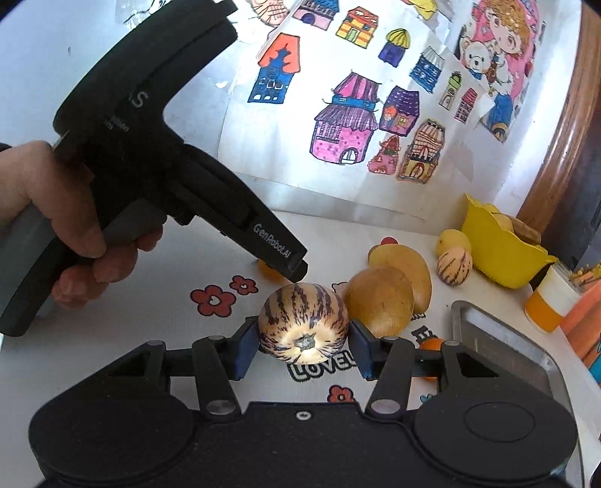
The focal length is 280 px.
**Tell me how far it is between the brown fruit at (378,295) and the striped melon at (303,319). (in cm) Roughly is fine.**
9

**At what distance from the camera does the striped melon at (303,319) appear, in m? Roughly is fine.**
0.12

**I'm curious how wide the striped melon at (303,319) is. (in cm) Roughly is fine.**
4

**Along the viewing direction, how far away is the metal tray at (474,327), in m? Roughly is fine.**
0.28

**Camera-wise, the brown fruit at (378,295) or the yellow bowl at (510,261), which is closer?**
brown fruit

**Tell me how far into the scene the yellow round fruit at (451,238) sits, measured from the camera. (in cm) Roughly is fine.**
38

